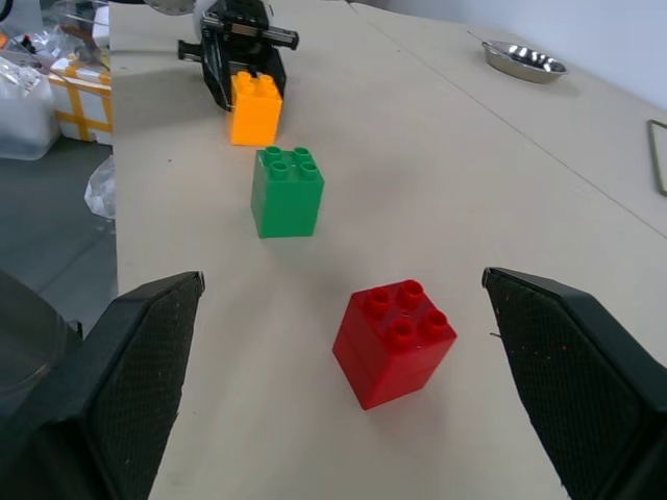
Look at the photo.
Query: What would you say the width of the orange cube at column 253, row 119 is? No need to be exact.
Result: approximately 3 cm
